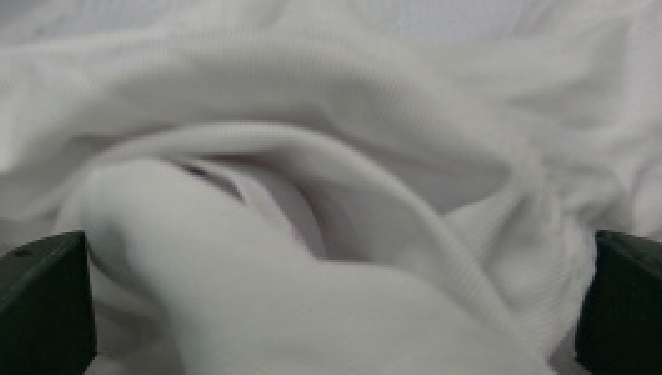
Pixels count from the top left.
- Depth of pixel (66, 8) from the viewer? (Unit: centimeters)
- 23.4 cm
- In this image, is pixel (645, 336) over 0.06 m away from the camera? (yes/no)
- Yes
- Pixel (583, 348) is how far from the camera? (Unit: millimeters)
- 95 mm
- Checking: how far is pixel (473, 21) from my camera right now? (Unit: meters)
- 0.257 m
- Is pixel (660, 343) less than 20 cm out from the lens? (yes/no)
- Yes
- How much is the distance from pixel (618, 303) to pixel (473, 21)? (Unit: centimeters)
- 19.3 cm
